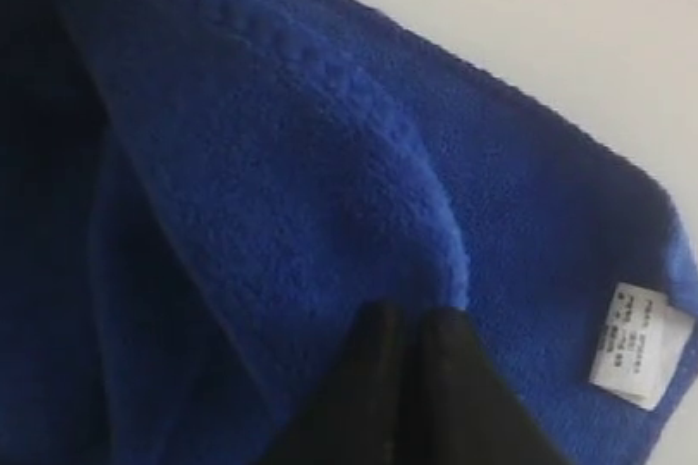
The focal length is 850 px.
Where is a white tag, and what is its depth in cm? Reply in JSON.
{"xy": [645, 333], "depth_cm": 20.7}
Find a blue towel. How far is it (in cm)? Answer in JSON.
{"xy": [71, 285], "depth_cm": 19.9}
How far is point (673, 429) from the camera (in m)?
0.205
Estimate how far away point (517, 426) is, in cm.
8.6
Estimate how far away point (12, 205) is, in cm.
20.3
